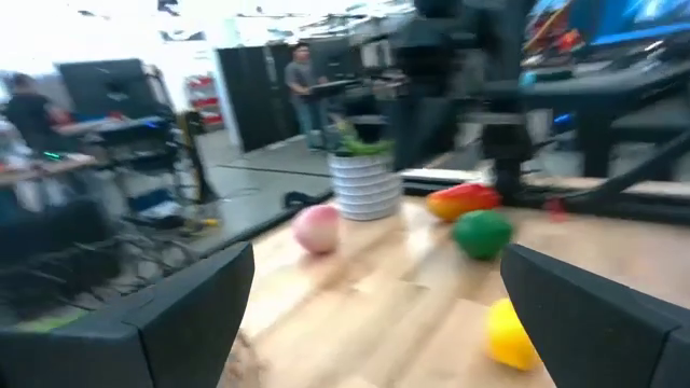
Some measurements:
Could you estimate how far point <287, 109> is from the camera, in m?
5.62 meters
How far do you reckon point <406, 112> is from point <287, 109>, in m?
5.55 meters
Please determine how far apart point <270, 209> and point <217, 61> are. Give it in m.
2.96 meters
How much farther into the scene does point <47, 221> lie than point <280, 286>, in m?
1.63 meters
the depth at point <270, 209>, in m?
3.32 meters
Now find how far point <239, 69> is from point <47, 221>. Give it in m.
3.68 meters
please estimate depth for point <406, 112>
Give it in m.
0.34 meters
